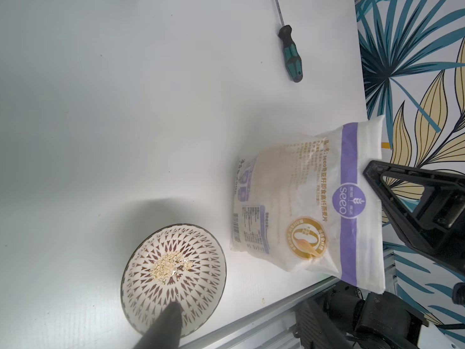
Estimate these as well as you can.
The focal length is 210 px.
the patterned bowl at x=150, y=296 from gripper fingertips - 0.199 m
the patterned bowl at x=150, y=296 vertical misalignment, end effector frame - down 0.130 m
